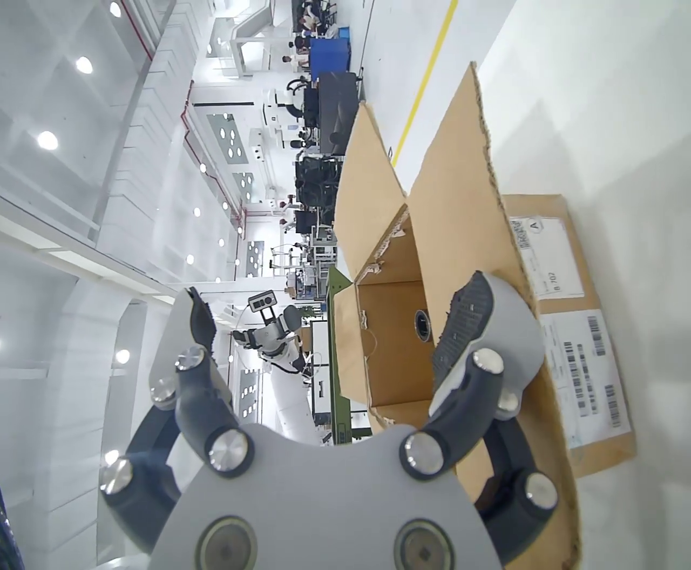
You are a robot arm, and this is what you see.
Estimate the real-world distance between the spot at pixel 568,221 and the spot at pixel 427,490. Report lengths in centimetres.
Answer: I'd say 28.8cm.
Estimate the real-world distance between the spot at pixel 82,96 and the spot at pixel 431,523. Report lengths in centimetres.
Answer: I'd say 577.6cm.
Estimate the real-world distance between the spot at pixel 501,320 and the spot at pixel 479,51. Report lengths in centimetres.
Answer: I'd say 168.7cm.
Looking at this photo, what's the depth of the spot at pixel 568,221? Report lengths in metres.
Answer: Depth: 0.230m.
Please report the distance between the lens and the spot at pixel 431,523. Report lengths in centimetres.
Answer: 4.7cm.
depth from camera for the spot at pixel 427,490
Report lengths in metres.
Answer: About 0.051m from the camera.
